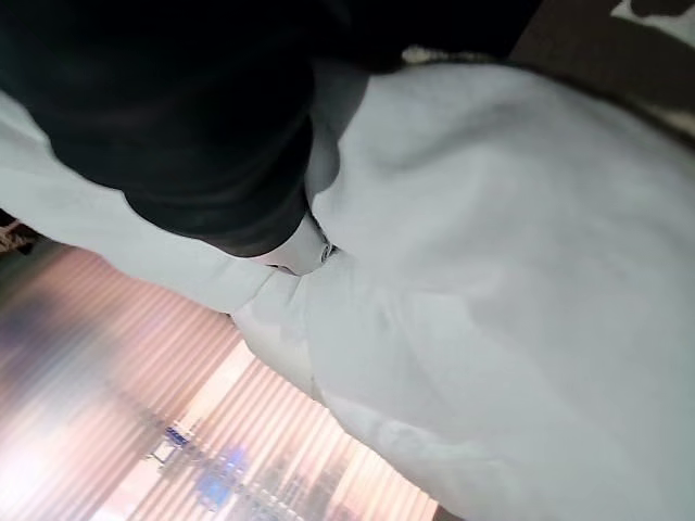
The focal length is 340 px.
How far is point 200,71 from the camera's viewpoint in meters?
0.07

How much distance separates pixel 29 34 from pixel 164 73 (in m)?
0.02

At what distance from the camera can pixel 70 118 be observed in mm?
72

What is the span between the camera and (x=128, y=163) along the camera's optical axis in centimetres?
8.4

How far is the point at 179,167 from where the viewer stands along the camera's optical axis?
8.3 centimetres

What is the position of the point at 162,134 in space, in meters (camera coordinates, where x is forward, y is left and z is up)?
(0.076, 0.037, 0.031)

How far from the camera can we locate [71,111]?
6.9 cm

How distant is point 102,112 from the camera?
69 mm

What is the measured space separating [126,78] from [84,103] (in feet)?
0.04

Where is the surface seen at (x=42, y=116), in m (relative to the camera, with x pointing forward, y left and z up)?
(0.072, 0.061, 0.034)

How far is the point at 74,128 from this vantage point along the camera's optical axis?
0.249 ft

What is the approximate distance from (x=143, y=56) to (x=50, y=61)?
0.053ft

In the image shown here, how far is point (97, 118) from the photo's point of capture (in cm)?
7.1

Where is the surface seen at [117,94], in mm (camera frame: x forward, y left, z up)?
(66, 41, 35)

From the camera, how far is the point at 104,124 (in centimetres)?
7.3
